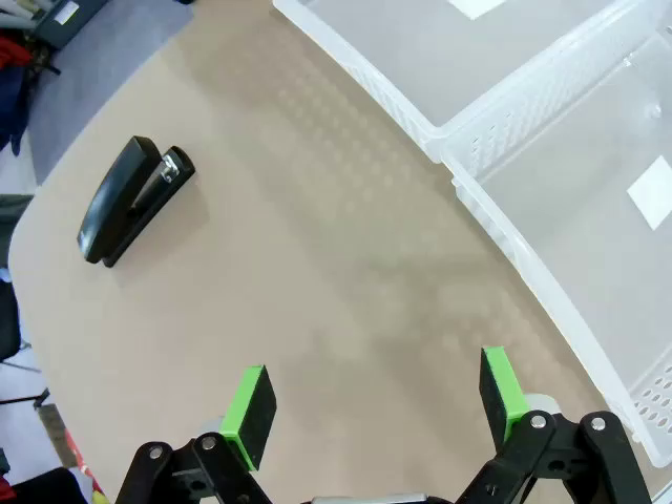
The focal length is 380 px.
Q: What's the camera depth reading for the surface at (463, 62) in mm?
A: 246 mm
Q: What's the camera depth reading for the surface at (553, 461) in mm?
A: 83 mm
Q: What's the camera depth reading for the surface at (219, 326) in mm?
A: 271 mm
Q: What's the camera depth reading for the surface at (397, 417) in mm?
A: 235 mm
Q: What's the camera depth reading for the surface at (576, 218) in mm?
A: 218 mm
